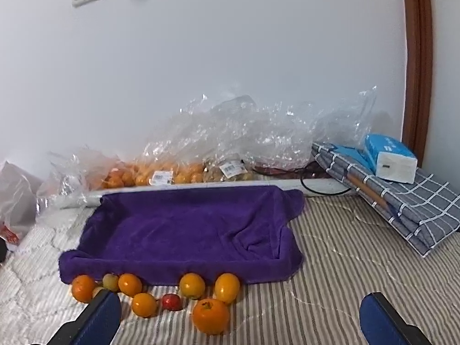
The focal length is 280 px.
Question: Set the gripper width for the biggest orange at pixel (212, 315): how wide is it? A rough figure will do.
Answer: about 45 mm

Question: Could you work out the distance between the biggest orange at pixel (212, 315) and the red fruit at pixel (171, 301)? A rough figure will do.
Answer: about 66 mm

